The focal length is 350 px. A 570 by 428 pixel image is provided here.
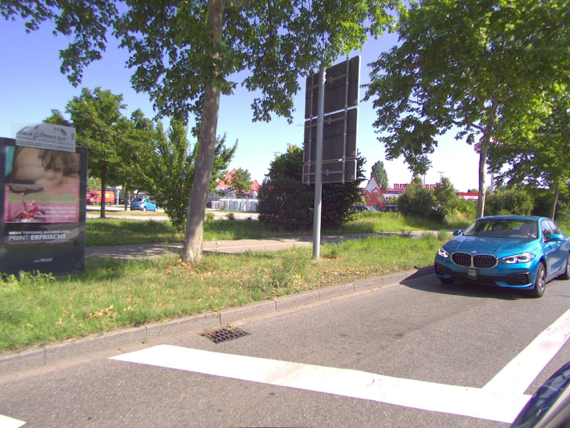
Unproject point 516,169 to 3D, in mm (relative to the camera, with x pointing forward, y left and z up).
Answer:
(27788, -17630, 3277)

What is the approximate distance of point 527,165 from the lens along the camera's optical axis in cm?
2425

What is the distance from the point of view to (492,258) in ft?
21.8

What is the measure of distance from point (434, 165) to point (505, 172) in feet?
43.7

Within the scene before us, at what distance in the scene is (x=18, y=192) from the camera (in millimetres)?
5978

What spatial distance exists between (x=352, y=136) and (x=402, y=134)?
8.72 metres

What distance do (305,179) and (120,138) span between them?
1353cm

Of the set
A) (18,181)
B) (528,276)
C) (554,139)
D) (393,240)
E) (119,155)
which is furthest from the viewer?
(554,139)

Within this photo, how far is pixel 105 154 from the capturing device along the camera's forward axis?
18.3 meters

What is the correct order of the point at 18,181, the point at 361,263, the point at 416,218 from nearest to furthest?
the point at 18,181 < the point at 361,263 < the point at 416,218

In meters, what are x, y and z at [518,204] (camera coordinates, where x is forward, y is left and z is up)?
(44.26, -28.31, 1.16)

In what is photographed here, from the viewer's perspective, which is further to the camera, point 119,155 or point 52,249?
point 119,155

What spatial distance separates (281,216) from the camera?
18.2 metres

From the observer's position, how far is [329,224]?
20.1m

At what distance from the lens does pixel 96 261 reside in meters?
7.28

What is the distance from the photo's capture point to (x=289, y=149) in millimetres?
20256

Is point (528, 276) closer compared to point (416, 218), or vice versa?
point (528, 276)

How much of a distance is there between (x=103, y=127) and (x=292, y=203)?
10.6 m

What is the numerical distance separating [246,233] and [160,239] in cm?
434

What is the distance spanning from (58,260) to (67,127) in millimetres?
14133

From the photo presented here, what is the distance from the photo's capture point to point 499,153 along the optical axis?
2620 cm

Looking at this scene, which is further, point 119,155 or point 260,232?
point 119,155

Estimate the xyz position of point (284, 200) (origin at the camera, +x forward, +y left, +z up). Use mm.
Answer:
(18555, 68, 655)
